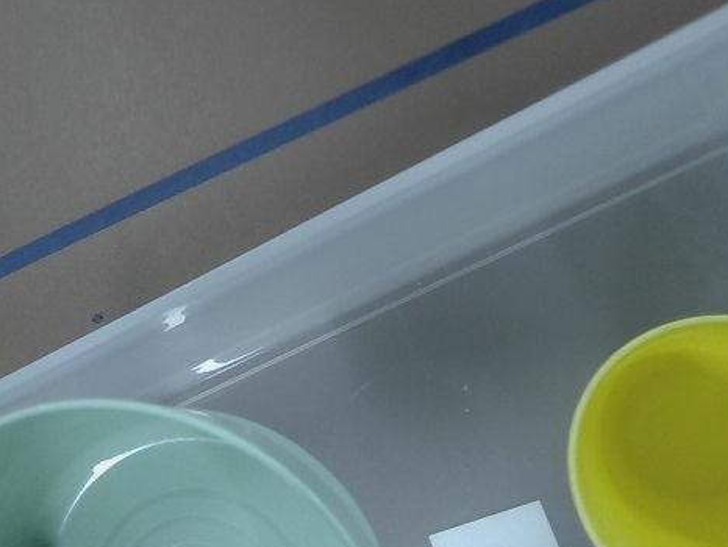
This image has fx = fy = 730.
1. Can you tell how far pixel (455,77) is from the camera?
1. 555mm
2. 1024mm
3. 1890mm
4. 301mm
4.
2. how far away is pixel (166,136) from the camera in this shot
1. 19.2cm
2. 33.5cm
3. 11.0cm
2.
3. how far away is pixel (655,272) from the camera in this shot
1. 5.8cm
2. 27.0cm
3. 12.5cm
2.
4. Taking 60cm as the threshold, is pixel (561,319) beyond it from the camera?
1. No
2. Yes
1.
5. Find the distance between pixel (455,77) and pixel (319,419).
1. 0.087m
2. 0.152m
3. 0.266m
2.
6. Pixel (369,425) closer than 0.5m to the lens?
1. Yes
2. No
1.
